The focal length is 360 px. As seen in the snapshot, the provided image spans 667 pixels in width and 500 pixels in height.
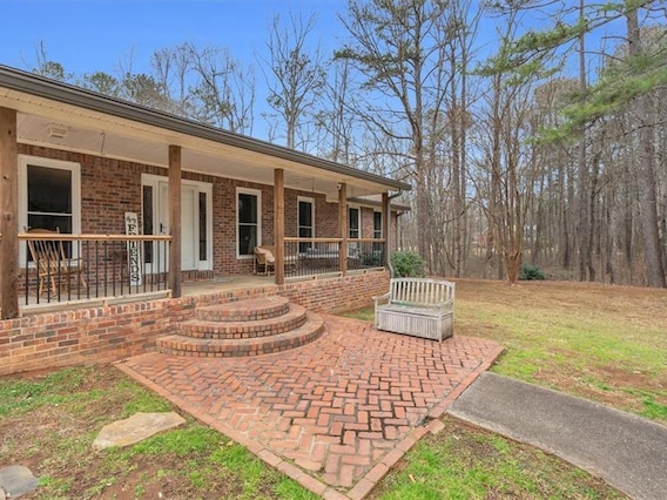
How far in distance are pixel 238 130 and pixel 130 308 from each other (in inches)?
641

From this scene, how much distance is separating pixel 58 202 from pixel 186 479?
5.82 m

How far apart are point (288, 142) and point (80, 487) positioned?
17.7m

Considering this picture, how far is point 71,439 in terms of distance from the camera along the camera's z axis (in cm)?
271

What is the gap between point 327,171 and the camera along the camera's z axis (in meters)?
7.52

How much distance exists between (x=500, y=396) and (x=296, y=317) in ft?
9.51

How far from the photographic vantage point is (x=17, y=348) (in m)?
3.82

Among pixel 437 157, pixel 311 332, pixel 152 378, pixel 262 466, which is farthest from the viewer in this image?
pixel 437 157

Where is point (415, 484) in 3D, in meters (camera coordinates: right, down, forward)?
(0.51, 1.48, 2.29)

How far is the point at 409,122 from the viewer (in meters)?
15.4

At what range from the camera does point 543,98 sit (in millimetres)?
13035

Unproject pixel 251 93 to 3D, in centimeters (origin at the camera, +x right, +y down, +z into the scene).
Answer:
(-423, -813, 1869)

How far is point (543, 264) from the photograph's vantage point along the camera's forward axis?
69.4 ft

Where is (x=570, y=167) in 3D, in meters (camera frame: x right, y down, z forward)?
(12.07, -4.23, 18.56)

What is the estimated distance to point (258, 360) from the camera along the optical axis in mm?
4390

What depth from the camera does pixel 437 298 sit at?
608 cm

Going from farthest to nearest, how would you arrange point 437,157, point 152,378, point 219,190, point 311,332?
point 437,157
point 219,190
point 311,332
point 152,378

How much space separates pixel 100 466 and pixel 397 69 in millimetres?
15256

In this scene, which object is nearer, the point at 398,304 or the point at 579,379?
the point at 579,379

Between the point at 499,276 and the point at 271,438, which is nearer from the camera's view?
the point at 271,438

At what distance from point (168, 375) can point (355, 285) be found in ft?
17.0

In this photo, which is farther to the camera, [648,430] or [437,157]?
[437,157]

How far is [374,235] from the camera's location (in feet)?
50.2
